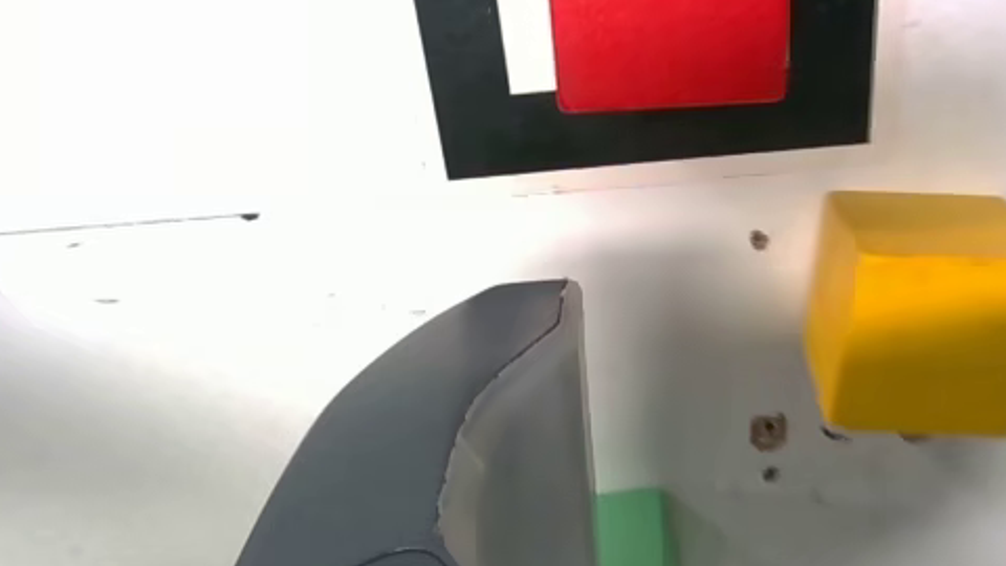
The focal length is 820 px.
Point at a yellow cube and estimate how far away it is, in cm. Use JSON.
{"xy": [933, 309], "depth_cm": 15.8}
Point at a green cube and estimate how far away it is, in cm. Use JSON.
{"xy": [636, 548], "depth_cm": 21.8}
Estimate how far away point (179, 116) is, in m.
0.19
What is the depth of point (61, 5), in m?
0.18
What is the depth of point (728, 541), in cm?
24.2
